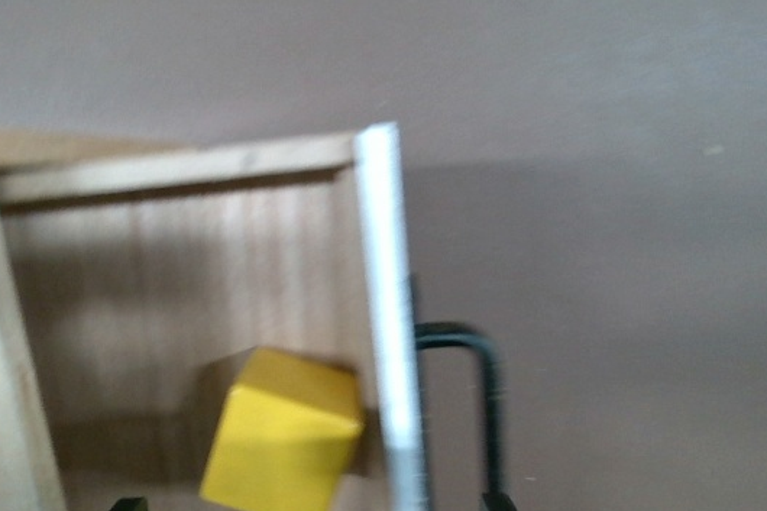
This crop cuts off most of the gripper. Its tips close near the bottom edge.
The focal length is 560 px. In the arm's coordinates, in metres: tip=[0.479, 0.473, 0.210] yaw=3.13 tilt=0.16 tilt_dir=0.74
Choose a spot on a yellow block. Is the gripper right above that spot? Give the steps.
Yellow block: pixel (293, 421)
Going straight down, the gripper lands at: (324, 472)
Offset right in the picture ~ -0.010 m
Offset up in the picture ~ 0.018 m
Picture right, in the arm's axes = (cos(yaw), sin(yaw)) = (cos(3.13), sin(3.13)) = (-1.000, 0.012)
Picture up, in the arm's axes = (-sin(yaw), cos(yaw)) = (-0.012, -1.000)
Move = offset right * picture right + offset up * picture up = -0.010 * (-1.000, 0.012) + 0.018 * (-0.012, -1.000) = (0.010, -0.018) m
Target = tip + move = (0.479, 0.473) + (0.010, -0.018) = (0.489, 0.455) m
Length of the move = sqrt(0.010**2 + (-0.018)**2) = 0.021 m
Lined up (within 0.02 m)? 0.021 >= 0.02, so no
